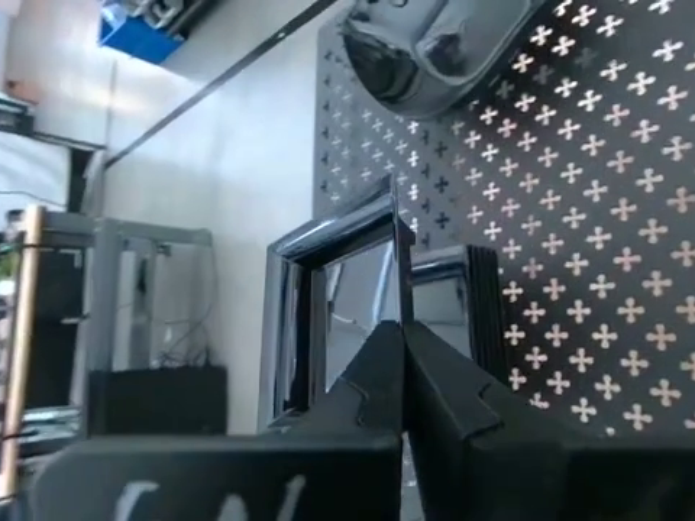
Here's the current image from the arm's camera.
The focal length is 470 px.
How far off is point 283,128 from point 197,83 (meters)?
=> ~1.11 metres
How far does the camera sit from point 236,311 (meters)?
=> ~2.19 metres
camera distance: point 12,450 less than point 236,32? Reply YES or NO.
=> YES
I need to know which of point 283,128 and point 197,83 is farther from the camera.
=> point 197,83
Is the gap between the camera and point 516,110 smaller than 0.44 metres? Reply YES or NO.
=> YES
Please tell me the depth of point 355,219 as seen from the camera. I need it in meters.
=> ~0.14 metres
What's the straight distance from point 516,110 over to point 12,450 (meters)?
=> ~2.31 metres
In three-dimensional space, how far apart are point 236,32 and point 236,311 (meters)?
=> ~1.54 metres
